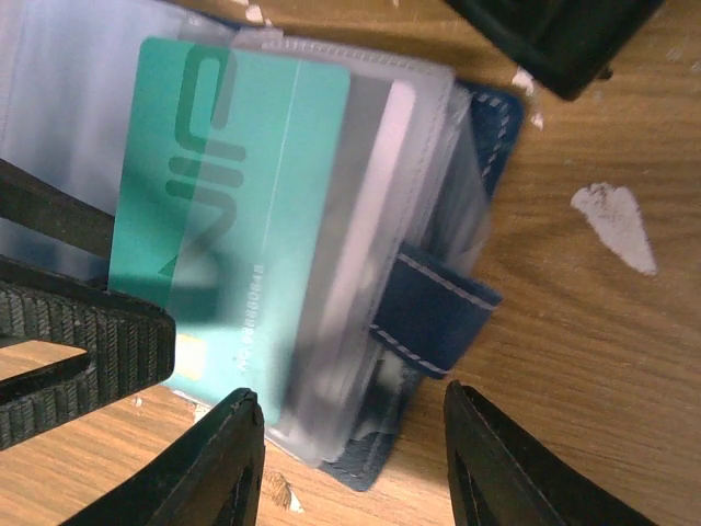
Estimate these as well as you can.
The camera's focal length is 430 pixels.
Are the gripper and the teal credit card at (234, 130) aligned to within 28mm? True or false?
false

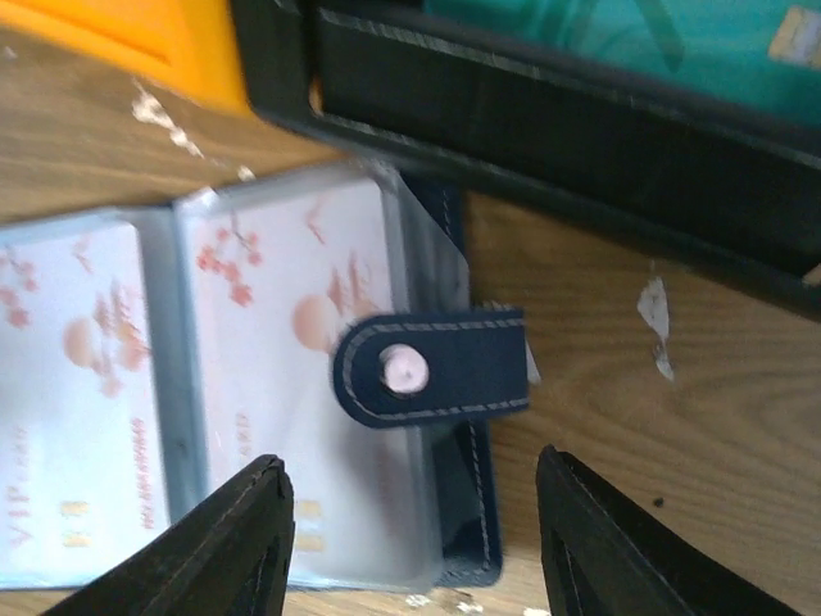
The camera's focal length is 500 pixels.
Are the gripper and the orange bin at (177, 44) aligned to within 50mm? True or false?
false

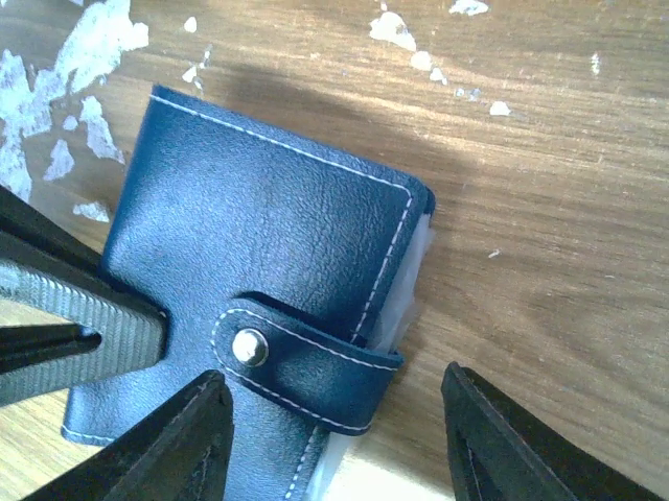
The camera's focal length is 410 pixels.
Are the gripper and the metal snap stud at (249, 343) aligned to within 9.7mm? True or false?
false

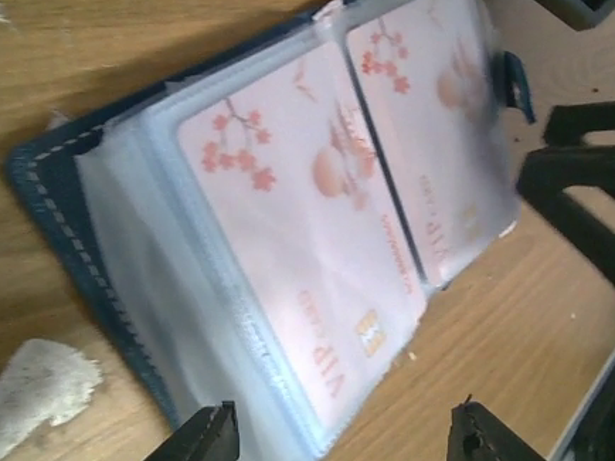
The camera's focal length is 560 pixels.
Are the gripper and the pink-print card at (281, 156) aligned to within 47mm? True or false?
true

